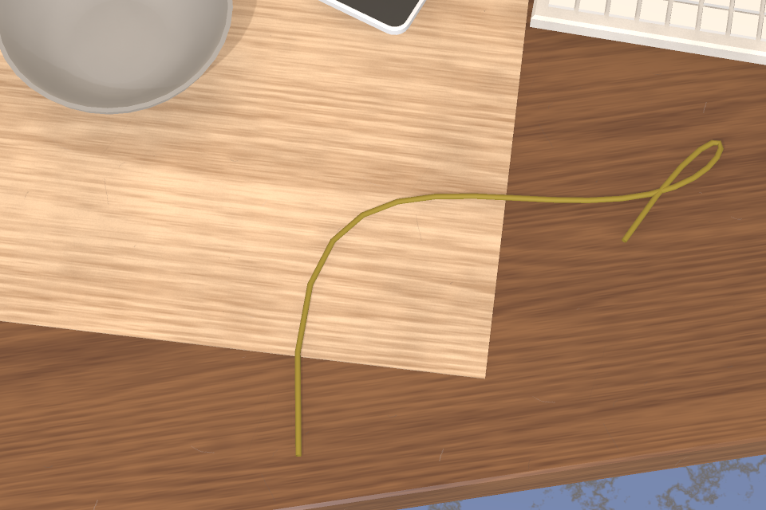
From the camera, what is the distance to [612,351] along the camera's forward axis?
1320 millimetres

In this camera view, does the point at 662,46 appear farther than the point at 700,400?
Yes

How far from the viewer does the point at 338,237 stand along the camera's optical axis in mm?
1346

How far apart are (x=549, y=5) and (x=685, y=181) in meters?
0.142

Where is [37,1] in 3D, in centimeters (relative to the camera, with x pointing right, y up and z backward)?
(-21.5, 15.8, -139.7)

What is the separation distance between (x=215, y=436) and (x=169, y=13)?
0.283 metres

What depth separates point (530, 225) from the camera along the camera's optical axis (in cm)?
135.4

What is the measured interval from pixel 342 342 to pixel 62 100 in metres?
0.221

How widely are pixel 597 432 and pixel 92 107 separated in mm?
354

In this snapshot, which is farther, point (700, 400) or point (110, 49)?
point (110, 49)

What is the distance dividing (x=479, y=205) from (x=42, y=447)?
0.298 meters

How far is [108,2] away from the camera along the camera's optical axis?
1.413 meters

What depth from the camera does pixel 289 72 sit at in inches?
55.01

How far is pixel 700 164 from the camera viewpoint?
137.3cm

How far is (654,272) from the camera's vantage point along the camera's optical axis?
1.342 metres

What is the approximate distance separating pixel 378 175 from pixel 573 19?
0.524 feet

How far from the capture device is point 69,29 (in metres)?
1.405

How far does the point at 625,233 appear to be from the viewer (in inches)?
53.24

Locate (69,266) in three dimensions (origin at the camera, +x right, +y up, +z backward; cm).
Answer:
(-18.7, -0.7, -134.0)

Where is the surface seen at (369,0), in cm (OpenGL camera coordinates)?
(-0.9, 16.0, -141.0)
